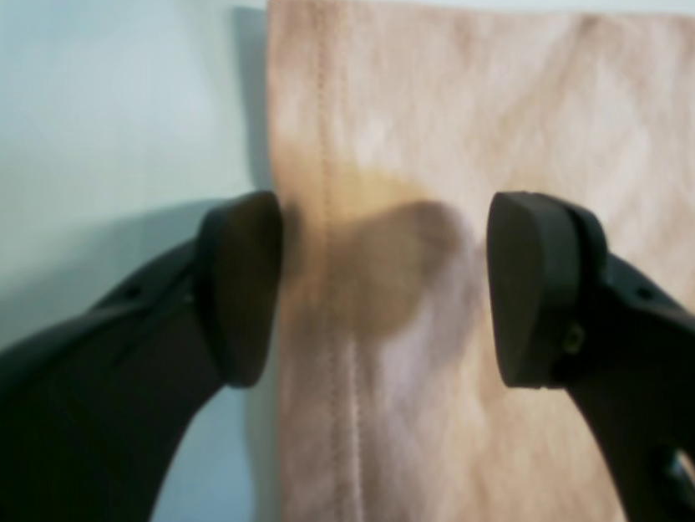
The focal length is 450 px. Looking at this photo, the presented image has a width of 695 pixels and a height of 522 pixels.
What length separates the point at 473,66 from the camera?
133mm

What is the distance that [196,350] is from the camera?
8.4 centimetres

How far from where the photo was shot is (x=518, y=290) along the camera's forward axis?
85 millimetres

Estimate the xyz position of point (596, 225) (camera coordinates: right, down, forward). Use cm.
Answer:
(4.5, -0.6, 7.7)

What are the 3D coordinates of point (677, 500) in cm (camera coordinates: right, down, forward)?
(4.9, 3.6, 6.3)

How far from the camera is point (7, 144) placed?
0.424 feet

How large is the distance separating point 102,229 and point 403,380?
0.090 meters

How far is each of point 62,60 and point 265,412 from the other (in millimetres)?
111

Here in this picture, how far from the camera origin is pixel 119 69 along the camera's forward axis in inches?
5.18

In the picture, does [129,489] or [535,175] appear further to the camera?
[535,175]

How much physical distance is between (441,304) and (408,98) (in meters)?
0.061

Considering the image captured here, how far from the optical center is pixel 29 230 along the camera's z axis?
5.00 inches

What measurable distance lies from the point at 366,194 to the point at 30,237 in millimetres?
88

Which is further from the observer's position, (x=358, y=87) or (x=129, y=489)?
(x=358, y=87)

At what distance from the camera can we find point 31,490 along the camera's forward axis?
58 millimetres

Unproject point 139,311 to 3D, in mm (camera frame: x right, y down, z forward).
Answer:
(-31, 8, 74)

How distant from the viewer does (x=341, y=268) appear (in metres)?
0.126

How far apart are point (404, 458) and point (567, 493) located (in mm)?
48

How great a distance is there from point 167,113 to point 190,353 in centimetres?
7.7

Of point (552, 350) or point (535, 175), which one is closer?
point (552, 350)

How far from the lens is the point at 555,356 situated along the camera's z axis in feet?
0.265
